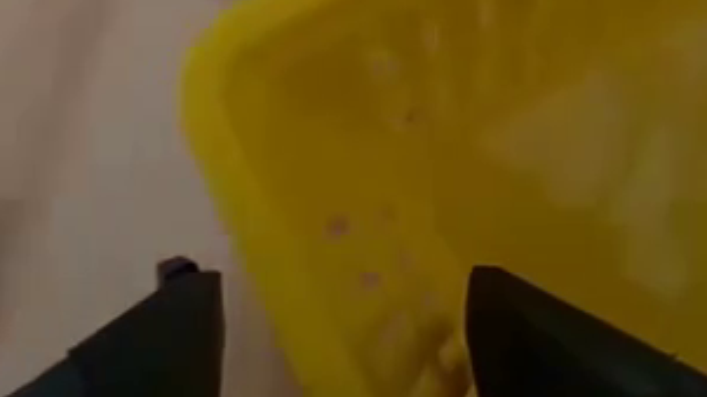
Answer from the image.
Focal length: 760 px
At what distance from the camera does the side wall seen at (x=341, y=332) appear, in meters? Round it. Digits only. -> 0.09
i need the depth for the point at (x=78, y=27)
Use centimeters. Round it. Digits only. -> 16
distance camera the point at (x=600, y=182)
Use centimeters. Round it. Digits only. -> 15
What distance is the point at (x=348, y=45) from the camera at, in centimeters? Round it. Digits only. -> 10
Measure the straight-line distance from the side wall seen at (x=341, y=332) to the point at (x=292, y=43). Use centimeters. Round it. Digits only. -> 4
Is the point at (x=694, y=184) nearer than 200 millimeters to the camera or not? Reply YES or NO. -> YES
